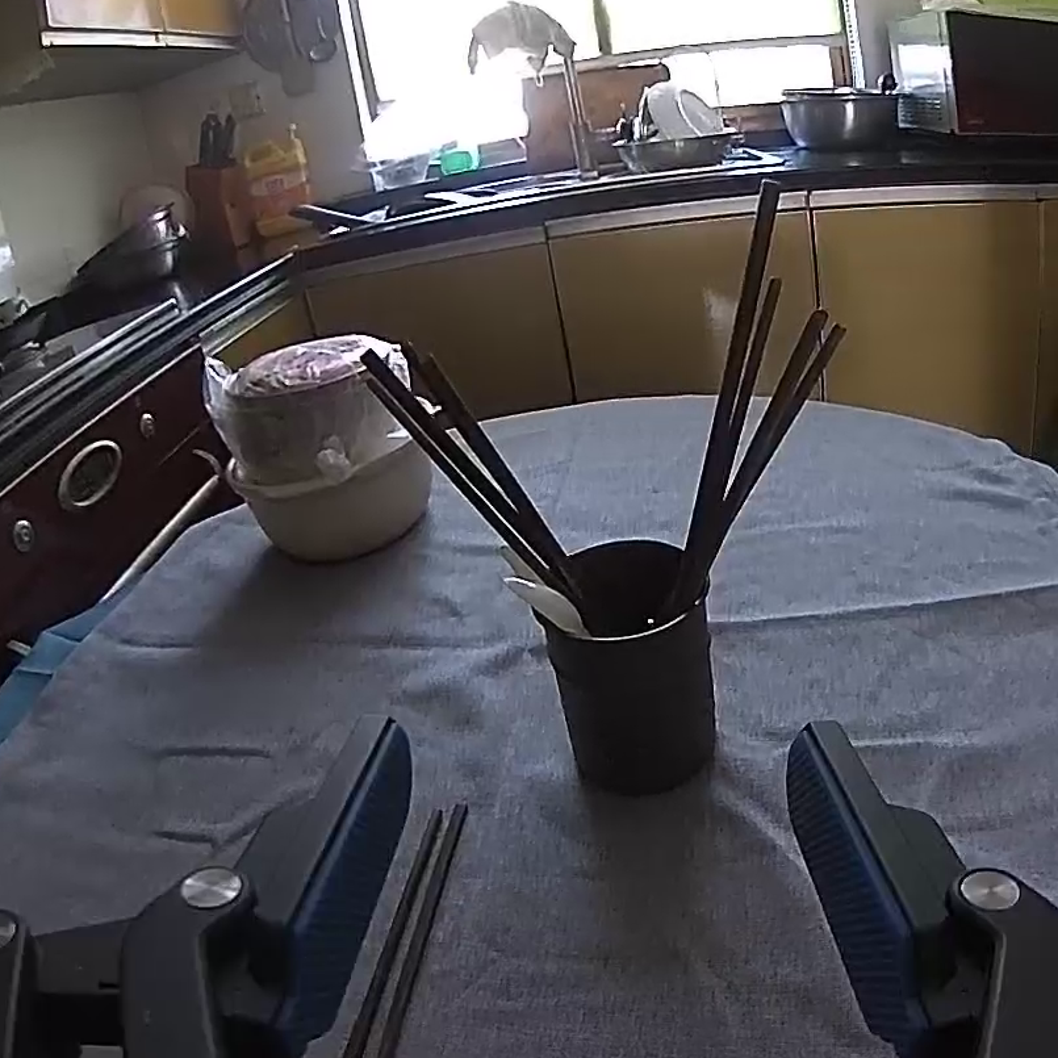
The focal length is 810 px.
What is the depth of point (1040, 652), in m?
0.410
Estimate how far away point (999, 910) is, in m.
0.072
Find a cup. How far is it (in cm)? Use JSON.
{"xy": [639, 685], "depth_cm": 34.6}
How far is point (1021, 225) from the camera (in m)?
1.163
